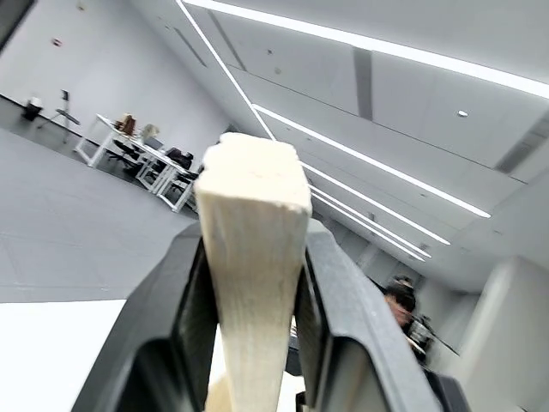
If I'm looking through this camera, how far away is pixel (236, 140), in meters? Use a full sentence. Pixel (236, 140) has a depth from the camera of 0.081 meters.
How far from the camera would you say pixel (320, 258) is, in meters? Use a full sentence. The camera is separated from pixel (320, 258) by 0.068 meters.
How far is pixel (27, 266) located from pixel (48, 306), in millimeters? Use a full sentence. Pixel (48, 306) lies at a distance from pixel (27, 266) of about 1244 millimeters.
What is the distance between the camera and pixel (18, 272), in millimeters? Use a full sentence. Measured from the camera, pixel (18, 272) is 1252 millimeters away.
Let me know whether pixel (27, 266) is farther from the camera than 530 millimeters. yes
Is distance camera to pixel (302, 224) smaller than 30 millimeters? no
